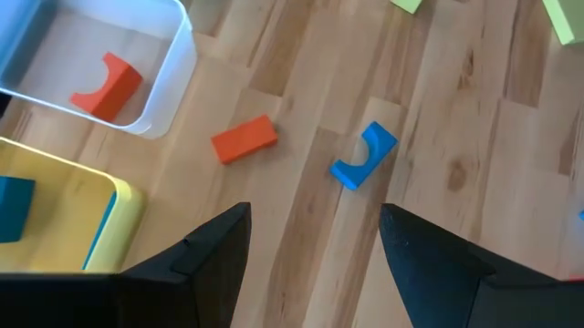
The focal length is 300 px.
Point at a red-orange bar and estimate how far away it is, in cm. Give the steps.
Location: (244, 138)
Opposite edges: (215, 152), (274, 126)
Size in the image = sqrt((274 - 215)^2 + (152 - 126)^2) = 64 px
Real size: about 6.2 cm
Distance = focal length * real size / size in the image = 300 * 6.2 / 64 = 29.1 cm
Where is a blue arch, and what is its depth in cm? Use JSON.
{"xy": [372, 162], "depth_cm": 27.2}
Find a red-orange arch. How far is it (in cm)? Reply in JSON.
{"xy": [106, 87], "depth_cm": 28.0}
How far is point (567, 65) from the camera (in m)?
0.32
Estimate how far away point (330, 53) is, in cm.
32.2
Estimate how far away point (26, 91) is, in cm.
30.8
